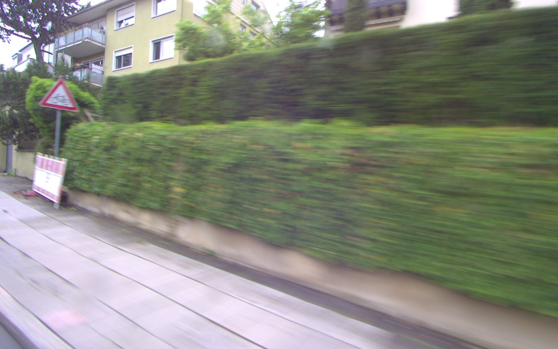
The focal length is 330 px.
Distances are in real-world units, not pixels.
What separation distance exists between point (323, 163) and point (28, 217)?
19.4ft

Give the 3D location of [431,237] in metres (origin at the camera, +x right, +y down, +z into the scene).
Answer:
(1.53, 0.61, 3.24)

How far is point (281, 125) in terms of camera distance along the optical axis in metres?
4.69

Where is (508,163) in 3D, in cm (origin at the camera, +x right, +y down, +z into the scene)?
(208, -9, 294)

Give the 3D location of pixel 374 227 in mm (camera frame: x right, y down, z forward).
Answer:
(1039, 555, 3513)

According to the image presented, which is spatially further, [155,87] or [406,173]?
[155,87]

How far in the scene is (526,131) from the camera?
335 cm

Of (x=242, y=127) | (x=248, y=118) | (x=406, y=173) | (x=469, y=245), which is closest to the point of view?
(x=469, y=245)

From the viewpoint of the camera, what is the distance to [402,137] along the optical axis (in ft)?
11.7

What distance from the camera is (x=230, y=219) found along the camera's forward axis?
4699mm

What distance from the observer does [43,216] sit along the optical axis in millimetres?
6385

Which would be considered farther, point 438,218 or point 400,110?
point 400,110

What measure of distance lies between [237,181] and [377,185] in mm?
1988

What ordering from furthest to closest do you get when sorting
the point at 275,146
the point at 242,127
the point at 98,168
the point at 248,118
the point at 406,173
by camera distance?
the point at 98,168 > the point at 248,118 > the point at 242,127 > the point at 275,146 > the point at 406,173

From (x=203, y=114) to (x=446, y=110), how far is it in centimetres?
434

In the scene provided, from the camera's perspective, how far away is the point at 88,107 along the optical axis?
953 centimetres

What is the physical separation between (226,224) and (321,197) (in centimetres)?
160

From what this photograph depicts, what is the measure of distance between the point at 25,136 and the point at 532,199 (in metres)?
16.0

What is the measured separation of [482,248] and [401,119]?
188 cm

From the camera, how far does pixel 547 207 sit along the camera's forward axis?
109 inches

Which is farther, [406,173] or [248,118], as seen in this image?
[248,118]

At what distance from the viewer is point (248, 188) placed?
14.8ft

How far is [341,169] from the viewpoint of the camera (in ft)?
12.4
